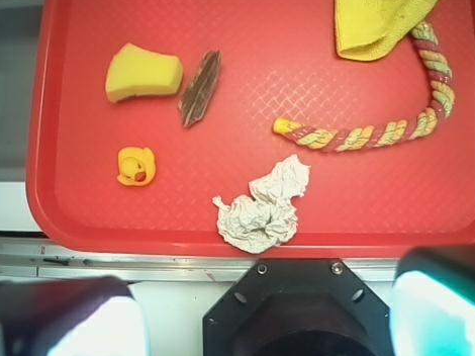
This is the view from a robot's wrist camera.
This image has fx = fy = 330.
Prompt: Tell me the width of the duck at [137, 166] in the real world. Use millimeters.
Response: I'd say 30 mm.

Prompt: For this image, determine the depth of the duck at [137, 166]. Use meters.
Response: 0.274 m or so.

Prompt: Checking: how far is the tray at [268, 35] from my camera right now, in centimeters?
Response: Its depth is about 29.6 cm.

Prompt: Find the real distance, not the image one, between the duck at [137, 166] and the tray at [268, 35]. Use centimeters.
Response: Around 16.0 cm, point to point.

